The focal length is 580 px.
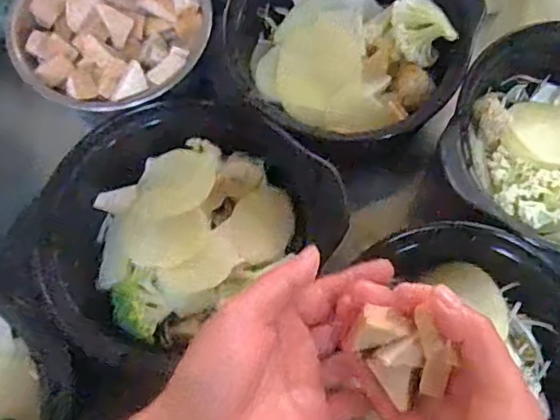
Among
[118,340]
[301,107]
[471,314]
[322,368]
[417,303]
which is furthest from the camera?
[301,107]

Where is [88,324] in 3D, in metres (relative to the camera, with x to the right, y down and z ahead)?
(-0.120, 0.073, 0.396)

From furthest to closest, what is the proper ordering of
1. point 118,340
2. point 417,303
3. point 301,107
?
point 301,107 → point 118,340 → point 417,303

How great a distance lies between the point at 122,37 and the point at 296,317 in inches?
9.83

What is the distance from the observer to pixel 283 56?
1.483 feet

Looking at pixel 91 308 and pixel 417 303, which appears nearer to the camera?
pixel 417 303

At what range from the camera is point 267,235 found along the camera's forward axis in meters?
0.419

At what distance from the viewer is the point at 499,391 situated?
0.787 feet

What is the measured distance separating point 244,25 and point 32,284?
0.243 m

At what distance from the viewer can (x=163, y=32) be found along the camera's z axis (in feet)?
1.465

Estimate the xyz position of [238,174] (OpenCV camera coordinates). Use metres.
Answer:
(-0.028, -0.025, 0.421)

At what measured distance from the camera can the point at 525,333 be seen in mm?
398

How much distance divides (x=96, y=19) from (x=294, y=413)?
0.305m

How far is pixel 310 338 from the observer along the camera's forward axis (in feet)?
1.016

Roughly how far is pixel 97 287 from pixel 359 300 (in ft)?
0.692

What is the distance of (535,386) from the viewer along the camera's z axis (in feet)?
1.221

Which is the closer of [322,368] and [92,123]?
[322,368]

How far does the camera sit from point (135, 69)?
1.354ft

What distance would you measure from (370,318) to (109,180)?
0.234 meters

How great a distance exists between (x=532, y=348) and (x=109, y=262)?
0.304 meters

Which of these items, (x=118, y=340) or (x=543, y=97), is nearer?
(x=118, y=340)

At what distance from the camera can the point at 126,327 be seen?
0.397 metres

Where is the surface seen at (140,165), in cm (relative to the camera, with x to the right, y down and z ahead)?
(-10.1, -3.3, 44.6)
